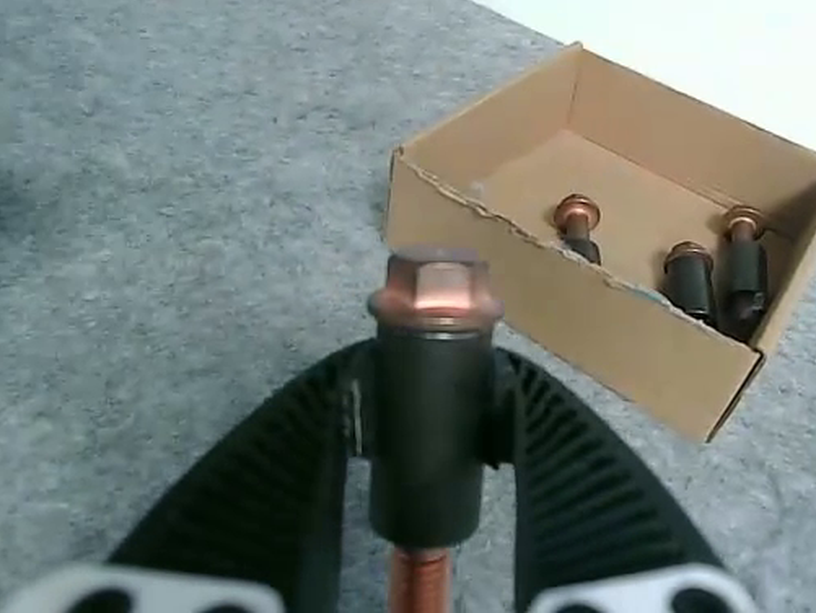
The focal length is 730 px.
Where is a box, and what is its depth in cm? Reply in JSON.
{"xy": [585, 124], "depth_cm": 40.2}
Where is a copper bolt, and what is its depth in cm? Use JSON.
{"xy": [417, 581], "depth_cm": 11.8}
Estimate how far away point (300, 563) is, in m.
0.08
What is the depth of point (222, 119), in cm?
36.5
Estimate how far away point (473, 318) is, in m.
0.11
